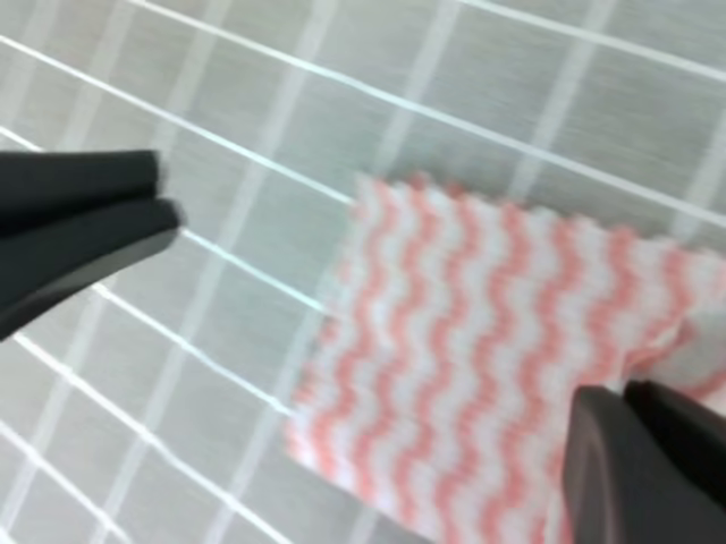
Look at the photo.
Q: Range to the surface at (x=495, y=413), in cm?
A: ~22.6 cm
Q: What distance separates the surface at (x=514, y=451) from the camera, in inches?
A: ~8.7 in
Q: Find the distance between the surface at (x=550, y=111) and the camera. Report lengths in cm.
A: ~23.3 cm
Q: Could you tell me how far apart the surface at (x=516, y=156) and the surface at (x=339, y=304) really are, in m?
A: ~0.081 m
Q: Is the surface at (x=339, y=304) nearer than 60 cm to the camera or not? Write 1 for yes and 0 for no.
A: 1
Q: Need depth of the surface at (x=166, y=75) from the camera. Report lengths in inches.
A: ~12.0 in
